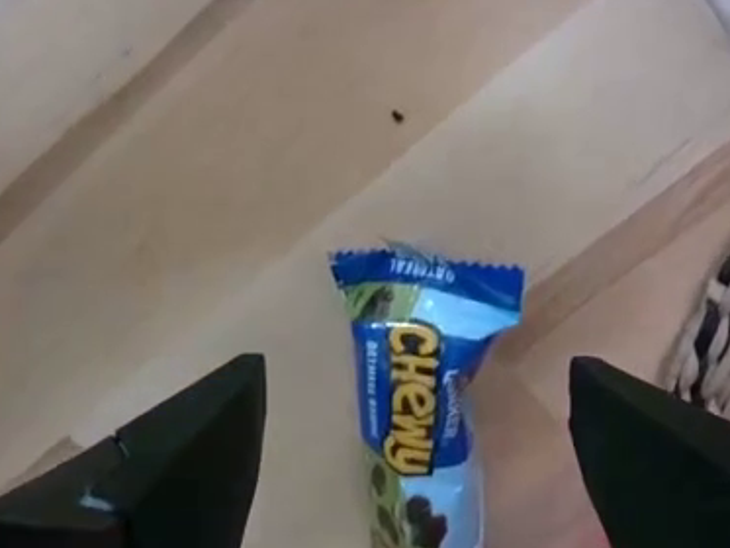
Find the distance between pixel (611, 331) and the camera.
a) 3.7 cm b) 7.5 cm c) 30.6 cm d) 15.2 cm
d)
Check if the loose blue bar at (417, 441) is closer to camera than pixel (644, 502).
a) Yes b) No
b)
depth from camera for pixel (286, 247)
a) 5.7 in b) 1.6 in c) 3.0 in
a)
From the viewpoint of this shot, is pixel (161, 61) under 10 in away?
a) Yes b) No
a)
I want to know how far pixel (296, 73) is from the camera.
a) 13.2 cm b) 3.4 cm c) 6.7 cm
a)
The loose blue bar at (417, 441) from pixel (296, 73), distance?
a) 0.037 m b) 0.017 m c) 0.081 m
c)
